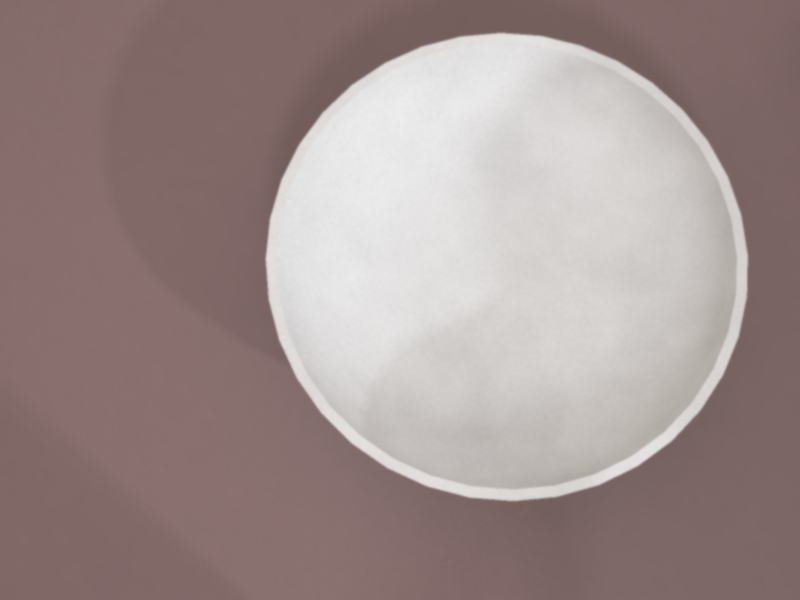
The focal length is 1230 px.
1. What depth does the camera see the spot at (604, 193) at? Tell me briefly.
Around 15.2 in.
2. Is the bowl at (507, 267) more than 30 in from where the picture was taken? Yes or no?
No.
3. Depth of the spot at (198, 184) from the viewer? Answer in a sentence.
It's roughly 15.5 in from the lens.
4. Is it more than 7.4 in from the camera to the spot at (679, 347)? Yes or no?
Yes.
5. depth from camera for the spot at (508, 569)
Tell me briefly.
Depth: 14.5 in.
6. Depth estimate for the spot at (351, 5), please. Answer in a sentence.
The camera is 16.0 in from the spot at (351, 5).
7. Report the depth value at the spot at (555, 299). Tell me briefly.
Estimated at 15.0 in.
